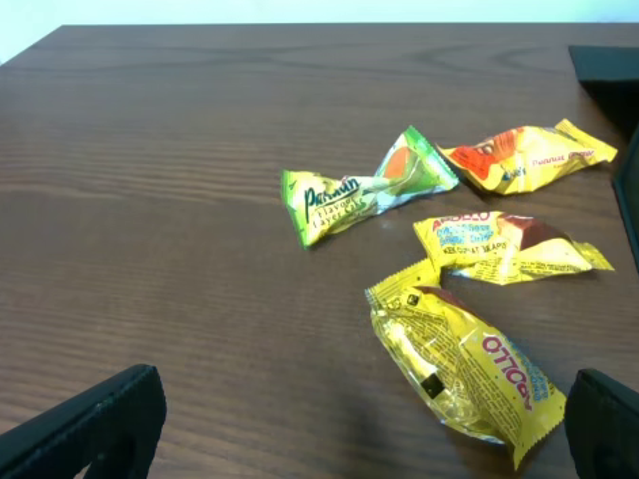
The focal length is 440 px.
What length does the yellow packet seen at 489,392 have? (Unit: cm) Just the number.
10.4
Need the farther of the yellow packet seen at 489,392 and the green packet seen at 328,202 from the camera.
green packet
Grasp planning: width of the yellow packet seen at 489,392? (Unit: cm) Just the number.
5.0
